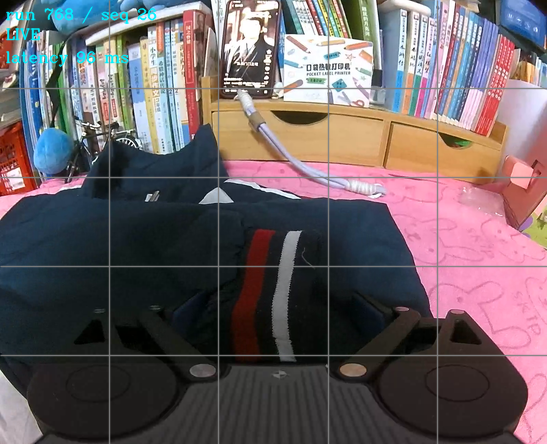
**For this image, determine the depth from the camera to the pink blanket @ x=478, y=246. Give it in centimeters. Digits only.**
20.5

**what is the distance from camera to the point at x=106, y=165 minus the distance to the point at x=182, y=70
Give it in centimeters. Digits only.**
-4.1

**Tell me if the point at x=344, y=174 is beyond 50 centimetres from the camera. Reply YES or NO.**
NO

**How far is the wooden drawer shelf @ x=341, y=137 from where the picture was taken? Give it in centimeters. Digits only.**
30.9

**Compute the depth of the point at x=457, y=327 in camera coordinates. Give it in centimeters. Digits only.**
7.0

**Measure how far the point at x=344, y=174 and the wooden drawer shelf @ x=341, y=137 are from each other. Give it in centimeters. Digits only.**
5.3

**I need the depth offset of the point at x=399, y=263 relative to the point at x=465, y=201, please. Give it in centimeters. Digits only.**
-12.9

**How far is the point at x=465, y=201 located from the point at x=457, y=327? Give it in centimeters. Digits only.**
28.1

